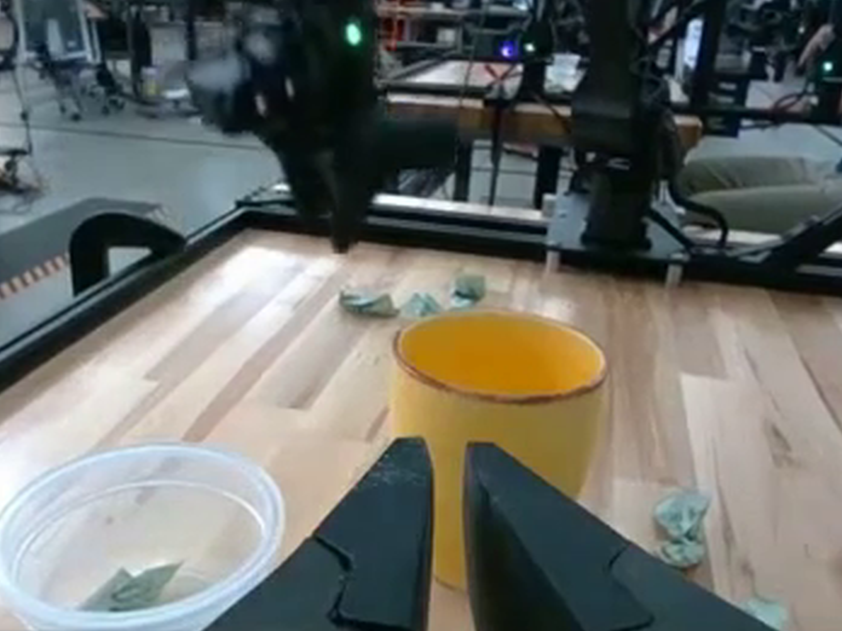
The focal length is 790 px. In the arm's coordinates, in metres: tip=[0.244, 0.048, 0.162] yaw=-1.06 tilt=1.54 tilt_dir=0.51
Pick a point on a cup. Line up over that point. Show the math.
Cup: at (499, 400)
Where the gripper would land: below the picture
Error right in the picture ≈ 0.032 m
Error up in the picture ≈ 0.159 m
Picture right, in the arm's axes = (cos(yaw), sin(yaw)) = (cos(-1.06), sin(-1.06)) = (0.489, -0.872)
Picture up, in the arm's axes = (-sin(yaw), cos(yaw)) = (0.872, 0.489)
Move = error right · picture right + error up · picture up = 0.032 · (0.489, -0.872) + 0.159 · (0.872, 0.489) = (0.154, 0.050) m
New position = tip + move = (0.244, 0.048) + (0.154, 0.050) = (0.398, 0.098) m
Distance to move = √(0.154² + 0.050²) = 0.162 m
Lined up before moving (within 0.02 m)? 0.162 ≥ 0.02, so no
